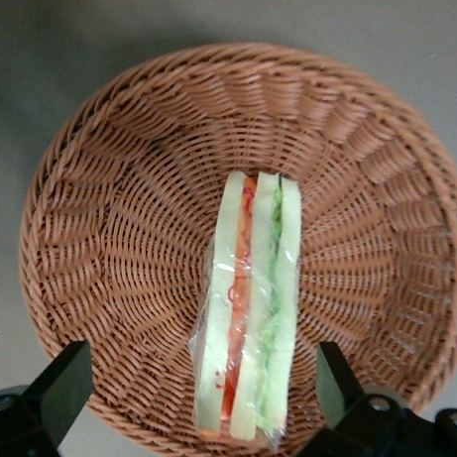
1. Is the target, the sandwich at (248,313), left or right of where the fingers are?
Right.
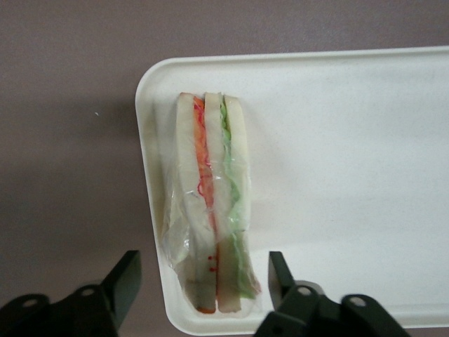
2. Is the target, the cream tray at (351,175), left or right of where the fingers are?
Right.
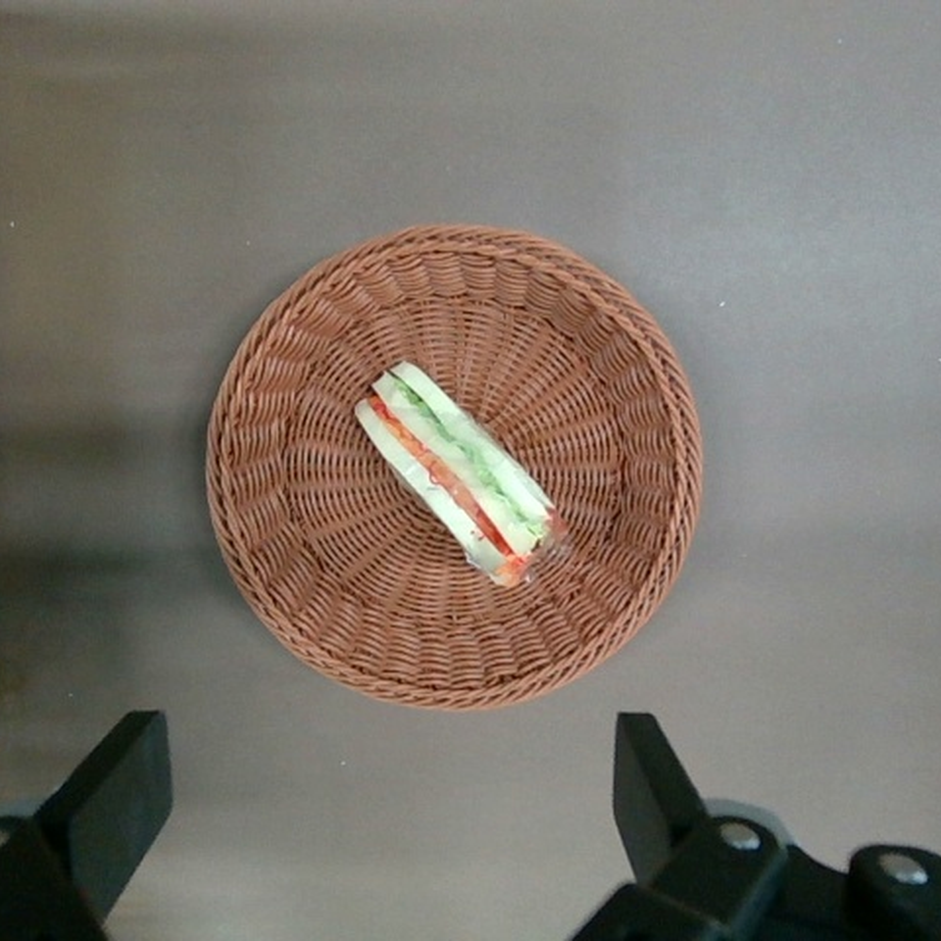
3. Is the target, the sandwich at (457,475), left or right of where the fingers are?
Right.
